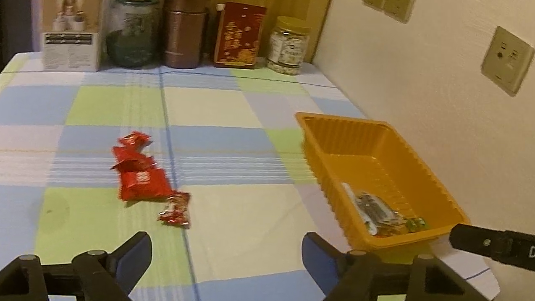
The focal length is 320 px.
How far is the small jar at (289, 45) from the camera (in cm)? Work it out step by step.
Physical size ≈ 9.7 cm
Edge pixels: (269, 41), (306, 50)
Apparent size = √((306 - 269)² + (50 - 41)²) = 38 px
Distance = focal length × physical size / apparent size = 320 × 9.7 / 38 = 81.7 cm
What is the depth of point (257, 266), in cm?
33.9
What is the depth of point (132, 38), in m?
0.64
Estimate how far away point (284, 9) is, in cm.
78.4
